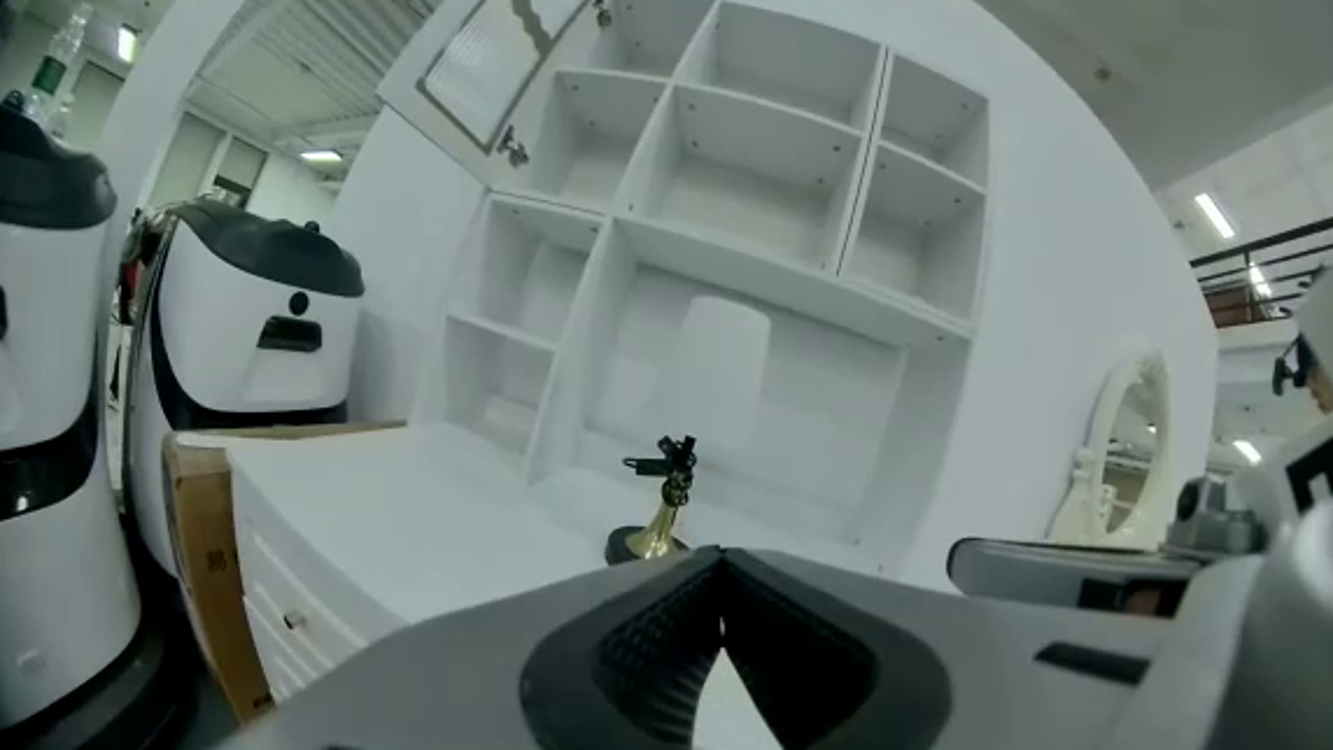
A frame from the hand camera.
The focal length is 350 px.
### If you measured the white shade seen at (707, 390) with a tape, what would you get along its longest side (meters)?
Taking its longest dimension, the white shade seen at (707, 390) measures about 0.170m.

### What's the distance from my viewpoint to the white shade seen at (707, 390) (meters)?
In this image, the depth of the white shade seen at (707, 390) is roughly 0.426m.

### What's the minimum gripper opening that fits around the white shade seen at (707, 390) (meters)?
The true width of the white shade seen at (707, 390) is 0.121m.

